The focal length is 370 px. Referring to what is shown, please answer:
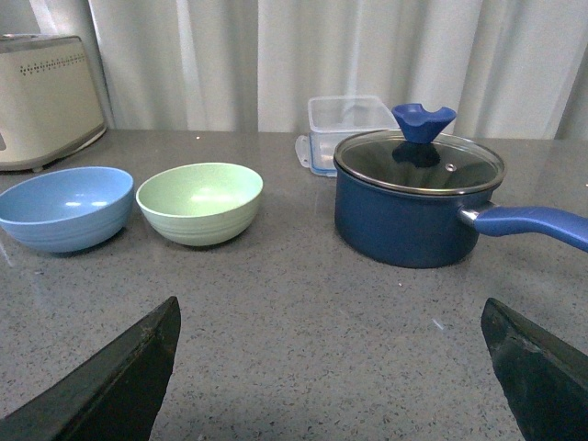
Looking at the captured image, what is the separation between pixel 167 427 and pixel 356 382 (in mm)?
126

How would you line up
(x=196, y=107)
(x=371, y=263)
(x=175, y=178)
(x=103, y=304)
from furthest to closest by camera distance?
(x=196, y=107) > (x=175, y=178) > (x=371, y=263) > (x=103, y=304)

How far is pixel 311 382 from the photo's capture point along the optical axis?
251 mm

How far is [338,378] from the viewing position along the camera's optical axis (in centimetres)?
25.3

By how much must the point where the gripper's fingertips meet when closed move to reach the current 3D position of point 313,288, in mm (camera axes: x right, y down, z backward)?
(10, 36, -234)

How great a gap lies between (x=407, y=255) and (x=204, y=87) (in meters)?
0.55

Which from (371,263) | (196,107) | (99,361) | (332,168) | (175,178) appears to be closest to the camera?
(99,361)

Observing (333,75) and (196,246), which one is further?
(333,75)

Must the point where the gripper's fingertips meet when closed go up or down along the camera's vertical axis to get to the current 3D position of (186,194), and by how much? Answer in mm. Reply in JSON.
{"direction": "up", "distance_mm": 60}

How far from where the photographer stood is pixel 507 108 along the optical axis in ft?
2.30

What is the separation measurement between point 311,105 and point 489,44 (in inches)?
13.19

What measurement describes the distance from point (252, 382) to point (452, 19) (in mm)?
651

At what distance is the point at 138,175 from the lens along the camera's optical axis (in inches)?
22.30

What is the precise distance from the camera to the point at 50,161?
0.59m

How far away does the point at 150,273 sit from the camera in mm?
355

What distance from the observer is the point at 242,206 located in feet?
1.17

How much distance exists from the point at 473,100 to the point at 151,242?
648mm

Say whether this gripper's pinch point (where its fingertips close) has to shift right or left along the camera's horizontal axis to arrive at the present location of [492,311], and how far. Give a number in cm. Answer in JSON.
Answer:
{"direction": "right", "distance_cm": 4.5}

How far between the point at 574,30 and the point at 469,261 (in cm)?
53.5

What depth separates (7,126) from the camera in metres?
0.52

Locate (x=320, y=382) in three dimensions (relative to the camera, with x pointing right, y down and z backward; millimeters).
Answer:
(18, 109, -251)

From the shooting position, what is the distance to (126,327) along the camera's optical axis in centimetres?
29.5

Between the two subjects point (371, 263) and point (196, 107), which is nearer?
point (371, 263)

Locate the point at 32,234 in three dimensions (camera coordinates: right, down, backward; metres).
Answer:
(-0.244, 0.009, -0.337)

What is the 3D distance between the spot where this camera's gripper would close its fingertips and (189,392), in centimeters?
18.8

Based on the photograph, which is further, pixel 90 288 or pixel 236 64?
pixel 236 64

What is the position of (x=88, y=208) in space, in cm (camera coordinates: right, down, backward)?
(-24.4, -2.0, -43.1)
